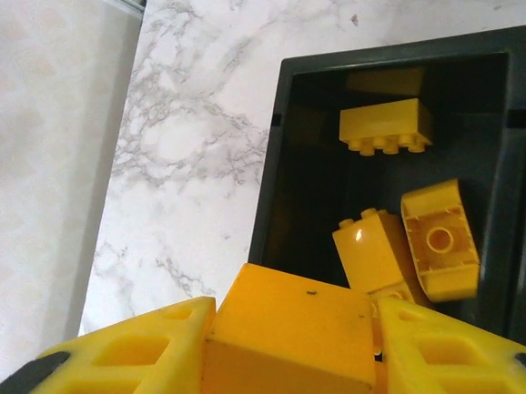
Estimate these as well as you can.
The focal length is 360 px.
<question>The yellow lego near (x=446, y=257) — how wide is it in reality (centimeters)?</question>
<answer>3.1 cm</answer>
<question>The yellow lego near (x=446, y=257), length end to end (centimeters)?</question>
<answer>5.9 cm</answer>
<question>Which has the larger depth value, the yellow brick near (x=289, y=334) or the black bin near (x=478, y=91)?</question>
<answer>the black bin</answer>
